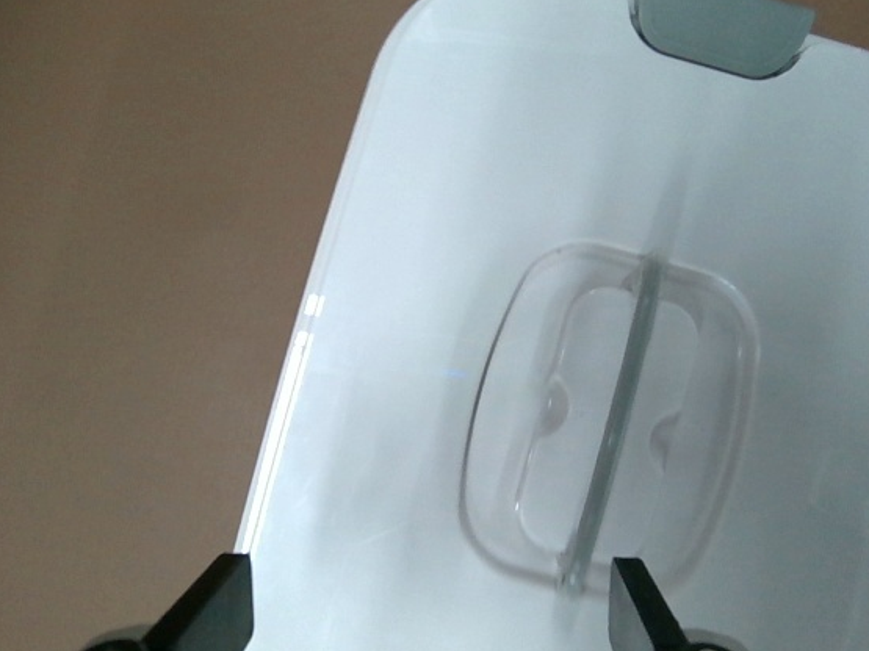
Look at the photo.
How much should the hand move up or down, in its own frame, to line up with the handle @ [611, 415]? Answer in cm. up: 3.1
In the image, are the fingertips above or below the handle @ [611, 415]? below
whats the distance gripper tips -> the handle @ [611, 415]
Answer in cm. 9.0
